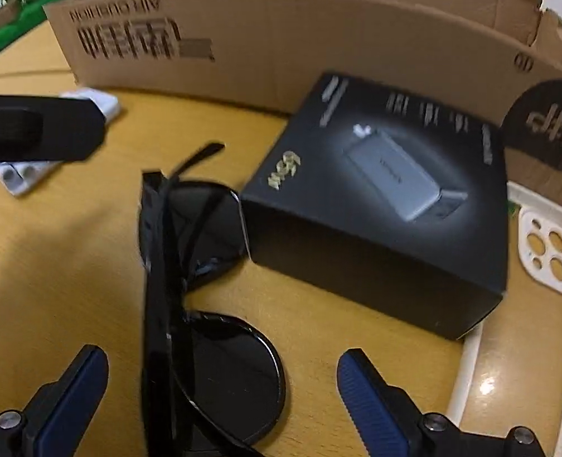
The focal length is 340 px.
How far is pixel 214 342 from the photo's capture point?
0.424ft

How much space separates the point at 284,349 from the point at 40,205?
0.579 ft

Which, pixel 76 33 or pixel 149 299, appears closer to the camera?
pixel 149 299

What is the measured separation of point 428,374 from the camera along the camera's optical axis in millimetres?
121

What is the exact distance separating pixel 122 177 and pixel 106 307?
8.6 centimetres

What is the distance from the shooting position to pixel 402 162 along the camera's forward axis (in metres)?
0.127

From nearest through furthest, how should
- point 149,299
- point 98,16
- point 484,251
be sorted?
point 484,251
point 149,299
point 98,16

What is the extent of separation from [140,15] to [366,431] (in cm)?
25.1

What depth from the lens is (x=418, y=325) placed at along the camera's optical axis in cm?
13.1

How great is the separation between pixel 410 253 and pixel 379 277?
1.9 centimetres

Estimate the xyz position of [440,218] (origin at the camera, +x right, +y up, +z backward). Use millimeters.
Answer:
(57, 4, -112)

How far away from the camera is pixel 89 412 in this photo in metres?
0.075

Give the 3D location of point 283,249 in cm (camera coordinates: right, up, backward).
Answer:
(0.1, -0.8, -13.3)

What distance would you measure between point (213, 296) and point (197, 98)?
159 millimetres

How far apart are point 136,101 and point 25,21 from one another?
102.3 centimetres

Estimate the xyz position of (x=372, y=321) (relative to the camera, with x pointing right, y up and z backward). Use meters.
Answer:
(0.039, -0.037, -0.135)

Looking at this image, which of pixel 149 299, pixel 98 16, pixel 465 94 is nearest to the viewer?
pixel 149 299

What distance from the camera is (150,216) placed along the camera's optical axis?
0.149 metres

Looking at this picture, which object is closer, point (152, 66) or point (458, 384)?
point (458, 384)

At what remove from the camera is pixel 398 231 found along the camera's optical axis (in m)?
0.109

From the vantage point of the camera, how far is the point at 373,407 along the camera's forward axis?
0.265 ft

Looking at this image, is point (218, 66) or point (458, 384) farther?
point (218, 66)

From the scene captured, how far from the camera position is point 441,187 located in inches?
4.71
